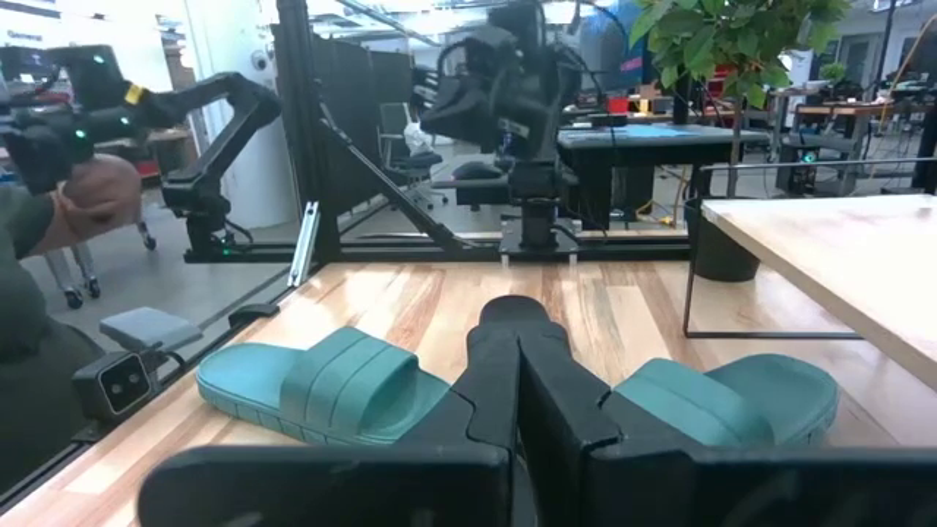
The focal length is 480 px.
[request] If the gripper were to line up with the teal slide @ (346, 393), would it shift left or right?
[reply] Left.
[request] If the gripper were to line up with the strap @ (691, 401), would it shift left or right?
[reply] Right.
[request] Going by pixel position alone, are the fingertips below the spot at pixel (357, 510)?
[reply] No.
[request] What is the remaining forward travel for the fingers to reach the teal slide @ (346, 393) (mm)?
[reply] 209 mm.
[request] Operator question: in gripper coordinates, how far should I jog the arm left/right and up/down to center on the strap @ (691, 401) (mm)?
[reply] Right by 134 mm, down by 135 mm.
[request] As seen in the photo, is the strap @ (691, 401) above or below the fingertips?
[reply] Below.
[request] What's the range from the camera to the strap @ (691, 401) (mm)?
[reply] 308 mm.
